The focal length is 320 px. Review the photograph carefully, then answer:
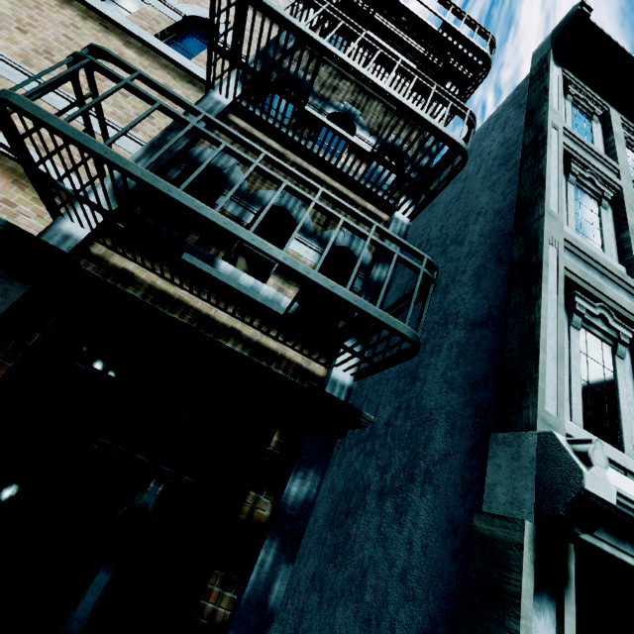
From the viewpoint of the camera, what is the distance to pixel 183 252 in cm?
265

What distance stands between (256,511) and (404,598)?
6.33ft

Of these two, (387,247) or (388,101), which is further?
(388,101)

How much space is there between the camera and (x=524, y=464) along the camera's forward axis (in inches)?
109

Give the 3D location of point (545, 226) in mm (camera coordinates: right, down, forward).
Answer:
(3016, -1197, 4188)

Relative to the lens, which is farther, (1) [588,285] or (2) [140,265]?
(1) [588,285]

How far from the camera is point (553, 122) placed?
18.4 feet

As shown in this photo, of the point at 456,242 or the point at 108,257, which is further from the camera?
the point at 456,242

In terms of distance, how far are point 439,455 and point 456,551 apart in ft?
3.36

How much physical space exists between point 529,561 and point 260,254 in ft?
12.5

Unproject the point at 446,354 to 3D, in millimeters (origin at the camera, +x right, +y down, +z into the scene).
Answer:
(1972, 567, 4836)

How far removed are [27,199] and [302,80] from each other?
3168 millimetres

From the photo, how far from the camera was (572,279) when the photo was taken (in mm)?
4023

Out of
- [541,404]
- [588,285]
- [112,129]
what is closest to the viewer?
[541,404]

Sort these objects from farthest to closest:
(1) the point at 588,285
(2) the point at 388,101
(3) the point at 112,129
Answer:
1. (2) the point at 388,101
2. (1) the point at 588,285
3. (3) the point at 112,129

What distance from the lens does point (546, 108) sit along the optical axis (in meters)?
5.85

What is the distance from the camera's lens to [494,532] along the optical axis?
2.61 m

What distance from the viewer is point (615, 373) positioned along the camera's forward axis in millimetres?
3865

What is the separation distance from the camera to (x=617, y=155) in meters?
6.18

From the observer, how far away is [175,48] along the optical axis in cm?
474

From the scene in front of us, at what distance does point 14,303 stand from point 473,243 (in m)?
6.43

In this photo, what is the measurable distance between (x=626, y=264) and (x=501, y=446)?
3991mm

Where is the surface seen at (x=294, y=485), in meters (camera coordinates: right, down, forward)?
(-0.20, 1.51, 2.83)
